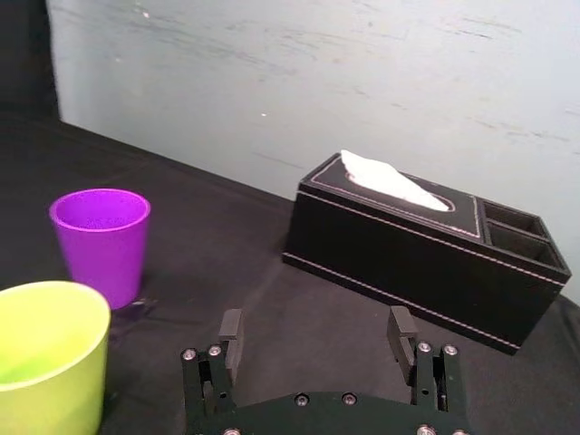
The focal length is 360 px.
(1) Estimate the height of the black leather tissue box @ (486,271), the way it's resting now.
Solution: 9.6 centimeters
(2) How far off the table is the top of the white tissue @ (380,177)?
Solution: 11.2 centimeters
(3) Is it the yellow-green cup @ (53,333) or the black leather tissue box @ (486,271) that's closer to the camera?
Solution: the yellow-green cup
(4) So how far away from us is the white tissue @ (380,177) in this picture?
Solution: 35.8 centimeters
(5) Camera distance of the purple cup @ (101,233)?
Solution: 23.3 centimeters
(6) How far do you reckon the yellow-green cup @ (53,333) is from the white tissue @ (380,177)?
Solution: 29.4 centimeters
